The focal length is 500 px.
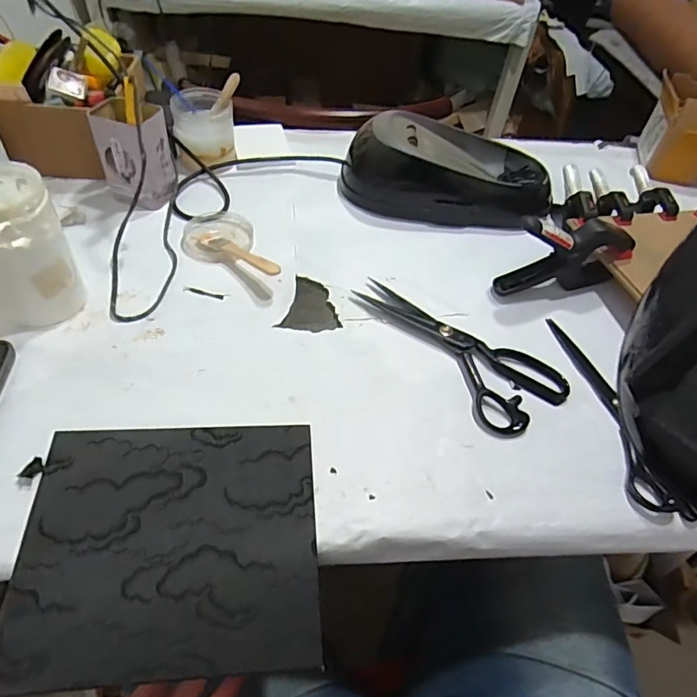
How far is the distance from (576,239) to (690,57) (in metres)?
0.763

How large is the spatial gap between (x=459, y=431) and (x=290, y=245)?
31.9 cm

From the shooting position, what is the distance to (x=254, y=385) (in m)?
0.491

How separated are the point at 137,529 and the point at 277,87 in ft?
6.934

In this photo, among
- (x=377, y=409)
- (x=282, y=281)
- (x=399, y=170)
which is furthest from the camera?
(x=399, y=170)

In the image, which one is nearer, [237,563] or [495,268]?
[237,563]

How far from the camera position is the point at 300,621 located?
365 mm

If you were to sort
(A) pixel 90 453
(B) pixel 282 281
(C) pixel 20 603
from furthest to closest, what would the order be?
1. (B) pixel 282 281
2. (A) pixel 90 453
3. (C) pixel 20 603

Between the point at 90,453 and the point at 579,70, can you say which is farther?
the point at 579,70

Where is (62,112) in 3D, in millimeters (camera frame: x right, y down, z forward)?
(-367, -303, 640)

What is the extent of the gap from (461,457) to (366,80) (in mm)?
2006

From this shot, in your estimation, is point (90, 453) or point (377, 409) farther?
point (377, 409)

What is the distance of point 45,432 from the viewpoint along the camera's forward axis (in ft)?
1.427

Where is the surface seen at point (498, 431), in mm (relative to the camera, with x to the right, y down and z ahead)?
(146, 81, 482)

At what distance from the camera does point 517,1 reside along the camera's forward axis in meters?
1.493

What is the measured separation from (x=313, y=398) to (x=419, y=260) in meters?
0.248

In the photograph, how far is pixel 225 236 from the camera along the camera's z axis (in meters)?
0.636

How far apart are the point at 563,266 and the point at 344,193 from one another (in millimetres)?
318

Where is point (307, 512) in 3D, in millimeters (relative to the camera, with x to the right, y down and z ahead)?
(-35, 136, 415)

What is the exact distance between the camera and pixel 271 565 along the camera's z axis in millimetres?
387

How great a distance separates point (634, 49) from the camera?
1.221 meters

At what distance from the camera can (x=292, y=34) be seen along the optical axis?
6.376 ft

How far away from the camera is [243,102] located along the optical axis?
835 millimetres
